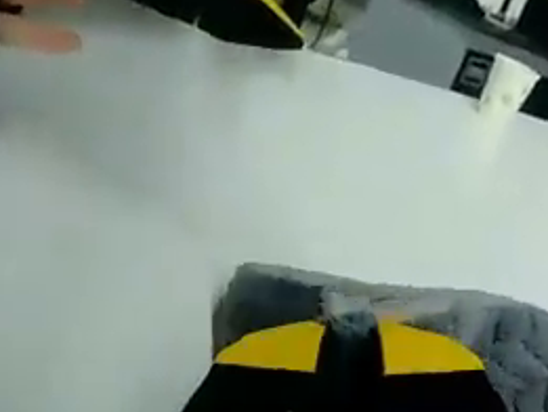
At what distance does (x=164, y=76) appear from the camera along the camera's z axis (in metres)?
0.35

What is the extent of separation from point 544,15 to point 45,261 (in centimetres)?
392.9

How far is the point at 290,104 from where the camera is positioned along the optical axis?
38.4 cm

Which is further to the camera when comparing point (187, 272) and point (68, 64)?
point (68, 64)

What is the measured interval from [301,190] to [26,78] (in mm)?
210

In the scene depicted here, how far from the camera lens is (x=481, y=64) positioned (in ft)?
6.41

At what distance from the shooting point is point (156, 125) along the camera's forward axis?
0.932 feet

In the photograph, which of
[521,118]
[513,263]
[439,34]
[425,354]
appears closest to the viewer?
[425,354]

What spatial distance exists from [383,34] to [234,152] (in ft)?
8.27

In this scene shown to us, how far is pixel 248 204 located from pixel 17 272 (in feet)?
0.43

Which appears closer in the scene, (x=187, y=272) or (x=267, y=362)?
(x=267, y=362)

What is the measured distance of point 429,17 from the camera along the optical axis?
2.08 m

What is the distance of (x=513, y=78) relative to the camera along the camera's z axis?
516 mm

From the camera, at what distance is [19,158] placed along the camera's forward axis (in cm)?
21.1

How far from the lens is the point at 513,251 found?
285 mm

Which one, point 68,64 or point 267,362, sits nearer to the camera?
point 267,362

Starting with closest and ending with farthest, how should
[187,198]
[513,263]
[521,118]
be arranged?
[187,198], [513,263], [521,118]

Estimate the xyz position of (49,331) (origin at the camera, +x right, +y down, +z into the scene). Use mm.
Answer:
(-84, 49, 147)

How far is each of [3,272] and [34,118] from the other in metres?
0.12

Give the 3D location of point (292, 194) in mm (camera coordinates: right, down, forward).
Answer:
(11, -7, 270)

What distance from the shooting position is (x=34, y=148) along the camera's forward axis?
222 millimetres

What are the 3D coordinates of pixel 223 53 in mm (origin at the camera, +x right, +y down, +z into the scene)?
(-54, -153, 434)

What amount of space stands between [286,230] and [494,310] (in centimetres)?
11.5
